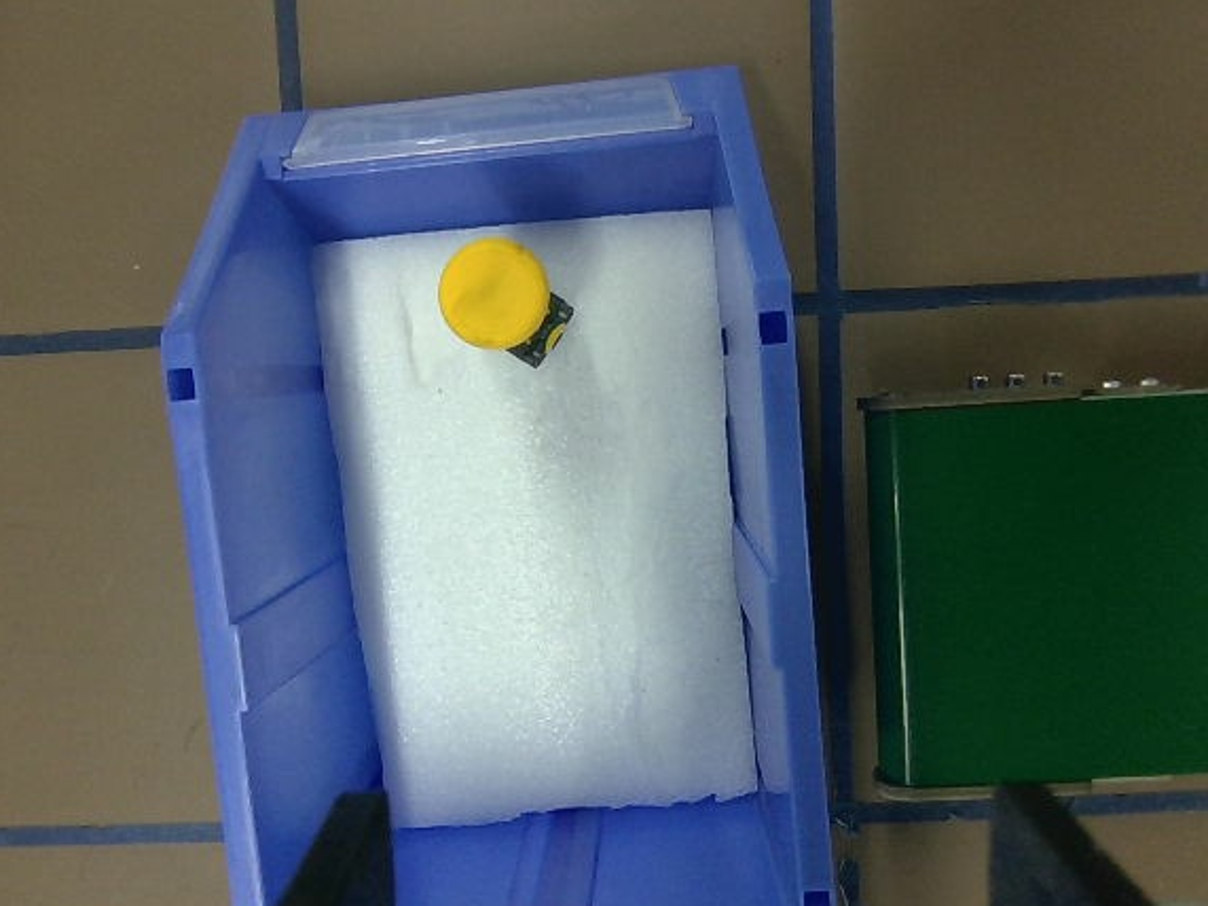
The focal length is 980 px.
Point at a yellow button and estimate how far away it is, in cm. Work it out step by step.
Pixel: (496, 284)
Edges: (438, 293), (548, 293)
Span in pixels = 548 - 438 = 110 px
Real span: about 3.8 cm
Depth = focal length * real span / span in pixels = 980 * 3.8 / 110 = 33.9 cm
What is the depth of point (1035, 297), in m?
0.437
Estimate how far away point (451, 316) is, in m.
0.338
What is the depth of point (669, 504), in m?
0.422
